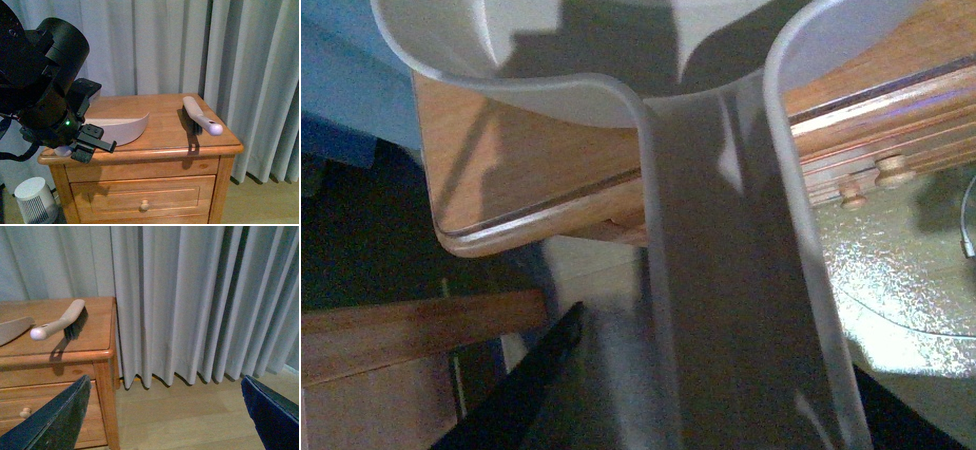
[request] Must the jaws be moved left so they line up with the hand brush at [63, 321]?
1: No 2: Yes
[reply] 2: Yes
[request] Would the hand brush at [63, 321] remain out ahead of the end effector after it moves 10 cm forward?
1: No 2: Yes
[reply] 2: Yes
